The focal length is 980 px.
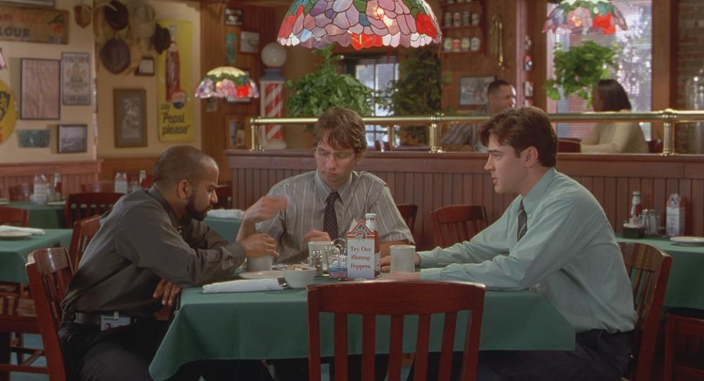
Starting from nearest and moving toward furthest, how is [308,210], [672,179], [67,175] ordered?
[308,210]
[672,179]
[67,175]

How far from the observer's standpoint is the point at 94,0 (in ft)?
34.8

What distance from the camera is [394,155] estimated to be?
20.0 ft

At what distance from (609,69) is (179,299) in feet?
28.9

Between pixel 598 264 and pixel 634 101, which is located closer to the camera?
pixel 598 264

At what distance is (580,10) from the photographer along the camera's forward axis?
7.36 meters

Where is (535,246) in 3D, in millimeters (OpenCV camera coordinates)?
(554, 168, 2957)

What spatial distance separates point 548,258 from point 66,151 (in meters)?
8.08

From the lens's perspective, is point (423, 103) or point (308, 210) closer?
point (308, 210)

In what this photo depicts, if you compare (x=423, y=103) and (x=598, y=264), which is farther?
(x=423, y=103)

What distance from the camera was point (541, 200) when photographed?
3135mm

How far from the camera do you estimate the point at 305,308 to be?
9.23ft

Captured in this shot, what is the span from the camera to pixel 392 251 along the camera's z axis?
129 inches

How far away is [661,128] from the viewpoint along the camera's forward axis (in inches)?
404

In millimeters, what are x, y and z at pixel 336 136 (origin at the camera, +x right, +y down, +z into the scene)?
(-62, -213, 3844)

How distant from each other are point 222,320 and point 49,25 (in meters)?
7.93

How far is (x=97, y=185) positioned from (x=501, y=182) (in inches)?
220

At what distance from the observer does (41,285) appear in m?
3.12

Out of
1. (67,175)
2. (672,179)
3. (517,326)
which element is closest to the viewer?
(517,326)

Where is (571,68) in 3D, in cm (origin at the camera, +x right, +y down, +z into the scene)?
(230, -128, 1027)

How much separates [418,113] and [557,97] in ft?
5.40

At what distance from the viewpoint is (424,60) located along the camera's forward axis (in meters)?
11.4

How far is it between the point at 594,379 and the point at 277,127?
10478mm
